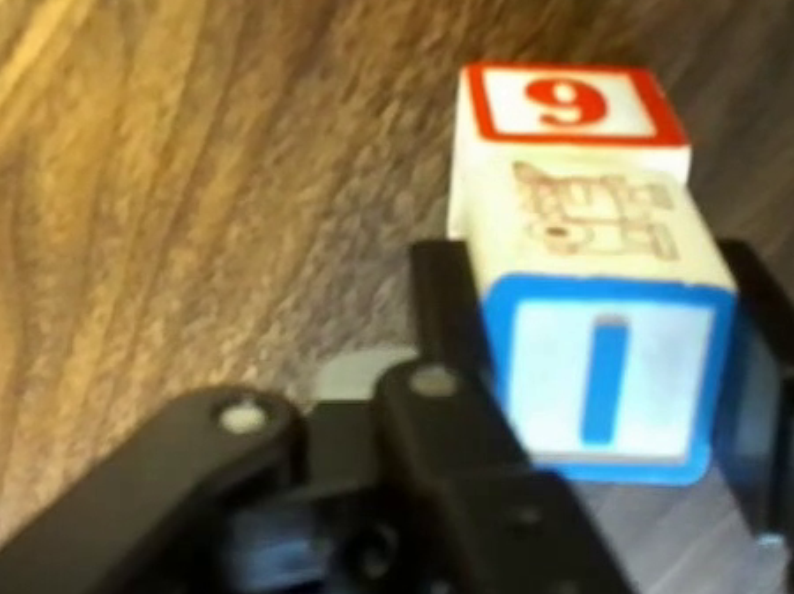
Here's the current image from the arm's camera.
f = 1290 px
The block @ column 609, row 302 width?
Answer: about 2.9 centimetres
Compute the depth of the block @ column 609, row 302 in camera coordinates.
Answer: about 14.5 centimetres
